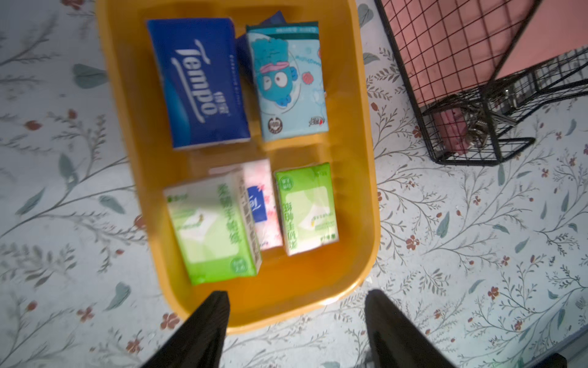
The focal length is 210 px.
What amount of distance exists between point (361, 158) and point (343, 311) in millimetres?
174

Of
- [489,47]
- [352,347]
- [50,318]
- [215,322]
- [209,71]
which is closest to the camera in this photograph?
[215,322]

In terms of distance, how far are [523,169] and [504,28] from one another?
0.800ft

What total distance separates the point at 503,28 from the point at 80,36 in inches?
12.43

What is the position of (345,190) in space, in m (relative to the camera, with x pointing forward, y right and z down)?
(0.195, 0.049, 0.006)

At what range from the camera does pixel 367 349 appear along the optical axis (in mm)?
250

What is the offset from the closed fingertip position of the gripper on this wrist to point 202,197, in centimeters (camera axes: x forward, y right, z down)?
(4.0, -6.0, -4.2)

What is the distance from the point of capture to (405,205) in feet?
0.81

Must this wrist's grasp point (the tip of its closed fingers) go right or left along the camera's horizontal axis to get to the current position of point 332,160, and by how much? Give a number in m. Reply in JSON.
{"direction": "right", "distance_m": 0.038}

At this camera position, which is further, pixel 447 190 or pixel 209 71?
pixel 447 190

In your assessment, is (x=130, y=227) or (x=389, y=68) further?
(x=389, y=68)

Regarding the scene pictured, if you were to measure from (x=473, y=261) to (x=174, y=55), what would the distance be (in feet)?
1.28

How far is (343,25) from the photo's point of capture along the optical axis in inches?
5.87

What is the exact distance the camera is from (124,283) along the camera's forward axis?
0.19m

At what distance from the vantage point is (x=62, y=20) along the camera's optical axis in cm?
16.2

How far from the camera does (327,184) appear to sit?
181 millimetres

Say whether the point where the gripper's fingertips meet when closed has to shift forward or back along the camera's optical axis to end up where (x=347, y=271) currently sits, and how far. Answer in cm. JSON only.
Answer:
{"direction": "forward", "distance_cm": 7.6}

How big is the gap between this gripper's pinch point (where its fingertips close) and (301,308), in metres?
0.07

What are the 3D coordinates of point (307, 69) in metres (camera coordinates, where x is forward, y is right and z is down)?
(0.146, 0.010, -0.076)

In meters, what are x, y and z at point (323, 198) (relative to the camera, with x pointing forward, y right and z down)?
(0.180, 0.026, 0.012)

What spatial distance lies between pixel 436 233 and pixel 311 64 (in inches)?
9.65

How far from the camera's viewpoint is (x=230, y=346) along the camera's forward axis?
212 millimetres

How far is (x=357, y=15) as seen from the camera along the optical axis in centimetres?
14.3

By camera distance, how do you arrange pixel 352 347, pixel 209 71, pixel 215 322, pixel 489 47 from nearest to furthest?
pixel 215 322 → pixel 209 71 → pixel 489 47 → pixel 352 347

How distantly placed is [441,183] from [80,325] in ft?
1.30

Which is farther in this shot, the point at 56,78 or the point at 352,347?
the point at 352,347

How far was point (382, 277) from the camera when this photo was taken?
9.71 inches
